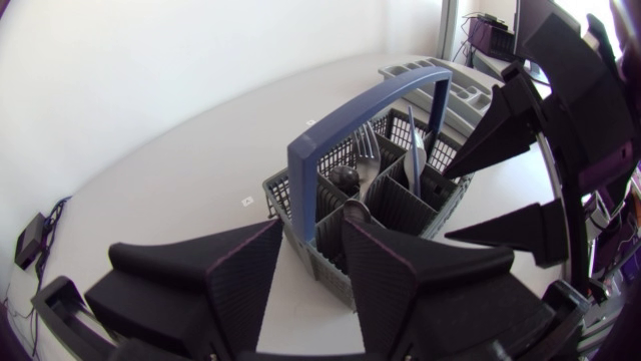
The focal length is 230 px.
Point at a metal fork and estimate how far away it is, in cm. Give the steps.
Location: (366, 150)
Edges: (355, 163), (379, 159)
Apparent size = √((379 − 355)² + (163 − 159)²) = 24 px
True size ≈ 2.2 cm
Distance from the camera = focal length × true size ÷ apparent size = 230 × 2.2 ÷ 24 = 21.1 cm
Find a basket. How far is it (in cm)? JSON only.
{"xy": [411, 215], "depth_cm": 22.1}
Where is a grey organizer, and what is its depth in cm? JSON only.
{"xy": [471, 94], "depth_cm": 48.5}
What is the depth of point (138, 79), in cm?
43.1
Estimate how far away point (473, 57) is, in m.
1.054
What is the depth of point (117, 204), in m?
0.371
